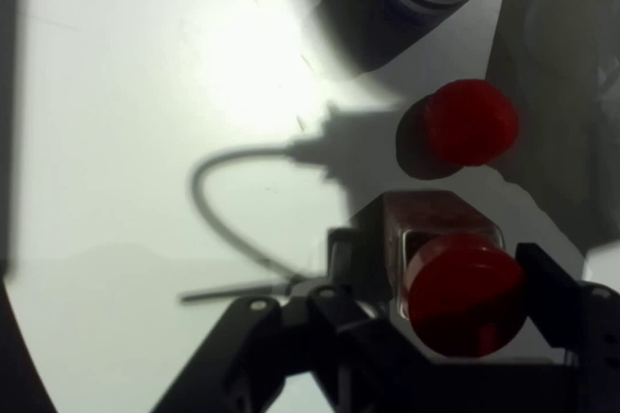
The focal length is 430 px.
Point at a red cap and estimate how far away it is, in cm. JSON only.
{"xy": [463, 275], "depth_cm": 13.7}
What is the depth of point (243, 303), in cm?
11.4
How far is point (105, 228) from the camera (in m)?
0.25
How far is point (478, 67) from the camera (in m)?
0.24
